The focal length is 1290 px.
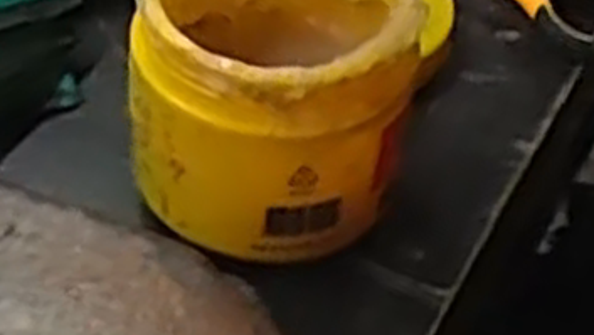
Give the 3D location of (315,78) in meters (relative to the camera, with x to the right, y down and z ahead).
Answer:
(0.006, -0.027, 0.395)

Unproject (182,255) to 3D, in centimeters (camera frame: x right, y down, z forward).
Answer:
(-3.8, 2.9, 42.8)

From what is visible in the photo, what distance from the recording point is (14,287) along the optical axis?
41.2 centimetres

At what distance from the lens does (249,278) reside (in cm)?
42.7

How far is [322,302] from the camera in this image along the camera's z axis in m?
0.433

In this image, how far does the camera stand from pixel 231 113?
0.400m

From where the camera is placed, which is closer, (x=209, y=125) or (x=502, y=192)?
(x=209, y=125)

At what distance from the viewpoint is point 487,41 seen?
1.830 feet

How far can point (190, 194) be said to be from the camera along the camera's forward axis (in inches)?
16.91

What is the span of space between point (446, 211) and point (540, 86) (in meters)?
0.087

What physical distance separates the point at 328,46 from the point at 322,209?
0.261ft

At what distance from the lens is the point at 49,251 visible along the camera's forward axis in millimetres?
425

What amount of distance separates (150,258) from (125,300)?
1.9cm

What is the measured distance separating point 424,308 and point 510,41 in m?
0.162

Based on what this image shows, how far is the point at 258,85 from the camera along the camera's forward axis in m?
0.392

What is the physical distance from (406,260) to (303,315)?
52mm

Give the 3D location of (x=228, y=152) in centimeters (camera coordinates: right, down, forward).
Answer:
(-2.2, -0.5, 41.1)

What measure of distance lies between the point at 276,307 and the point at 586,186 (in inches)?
25.05

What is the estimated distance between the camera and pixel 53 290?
0.415 m
